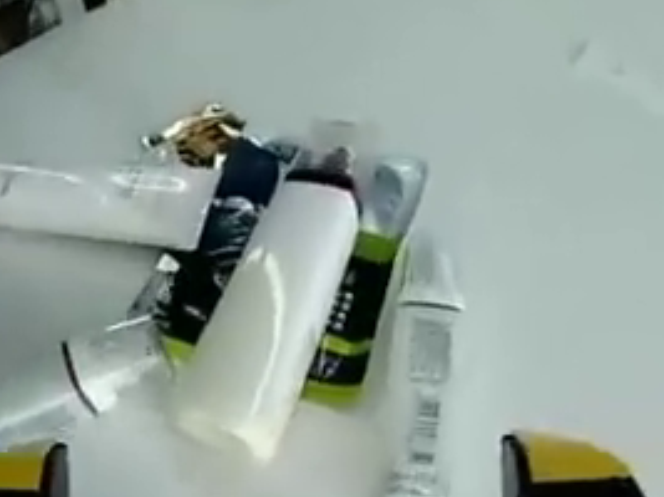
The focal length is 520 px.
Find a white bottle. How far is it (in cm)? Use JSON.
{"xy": [239, 386], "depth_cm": 17.4}
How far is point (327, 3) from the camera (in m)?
0.48
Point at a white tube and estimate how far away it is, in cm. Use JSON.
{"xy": [133, 202], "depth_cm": 27.5}
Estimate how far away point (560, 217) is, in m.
0.27
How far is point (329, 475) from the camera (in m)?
0.18
